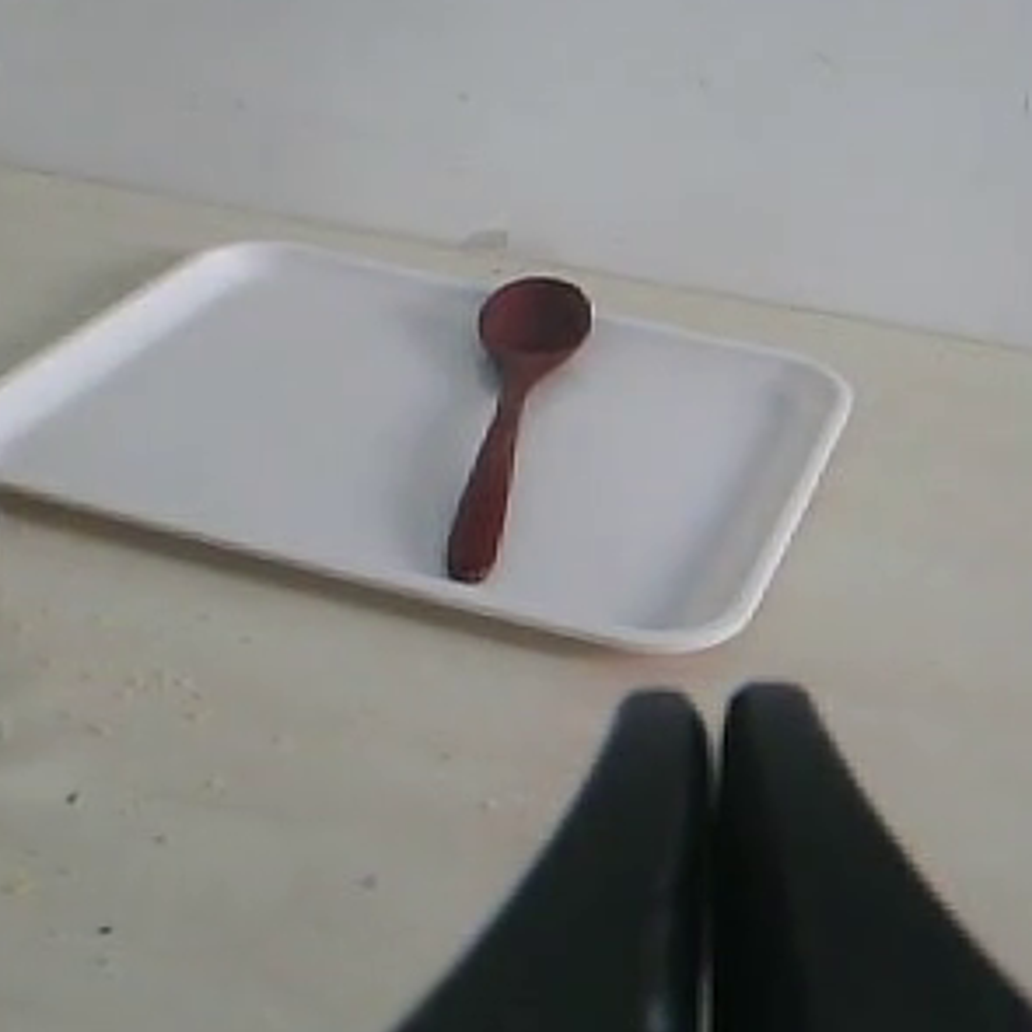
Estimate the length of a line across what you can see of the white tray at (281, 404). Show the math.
Actual size ≈ 26.1 cm
Opposite edges: (47, 352), (794, 521)
Size in the image = √((794 - 47)² + (521 - 352)²) = 766 px
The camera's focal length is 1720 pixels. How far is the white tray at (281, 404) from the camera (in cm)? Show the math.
Distance from the camera = focal length · actual size / size in the image = 1720 · 26.1 / 766 = 58.6 cm
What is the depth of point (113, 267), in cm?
68.0
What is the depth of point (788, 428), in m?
0.61
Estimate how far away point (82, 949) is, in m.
0.38
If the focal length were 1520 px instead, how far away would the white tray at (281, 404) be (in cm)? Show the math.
Distance from the camera = focal length · actual size / size in the image = 1520 · 26.1 / 766 = 51.8 cm
